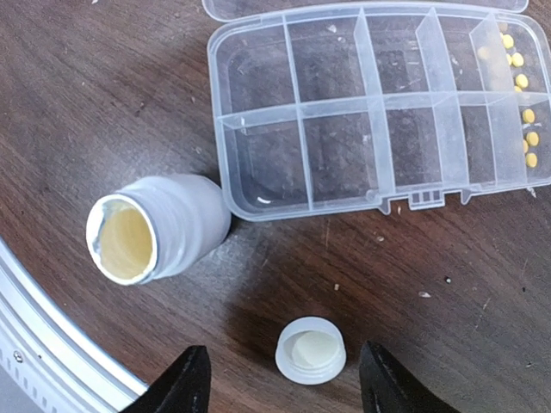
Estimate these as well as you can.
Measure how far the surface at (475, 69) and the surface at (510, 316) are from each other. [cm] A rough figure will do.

11 centimetres

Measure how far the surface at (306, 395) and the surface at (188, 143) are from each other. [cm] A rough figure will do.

12 centimetres

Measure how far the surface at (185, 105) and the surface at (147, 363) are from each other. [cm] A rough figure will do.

12 centimetres

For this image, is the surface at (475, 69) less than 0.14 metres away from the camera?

yes

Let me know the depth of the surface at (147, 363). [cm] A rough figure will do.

12 centimetres

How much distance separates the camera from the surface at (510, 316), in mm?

97 millimetres

